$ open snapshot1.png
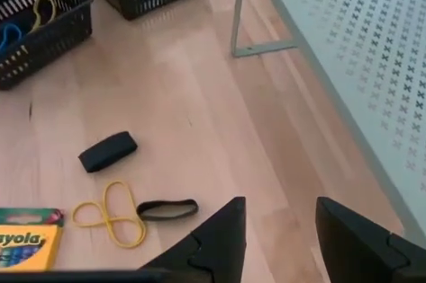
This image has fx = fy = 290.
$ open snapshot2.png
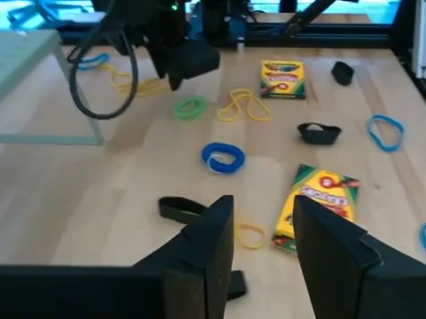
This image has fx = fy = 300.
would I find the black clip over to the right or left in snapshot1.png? left
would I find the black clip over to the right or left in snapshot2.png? right
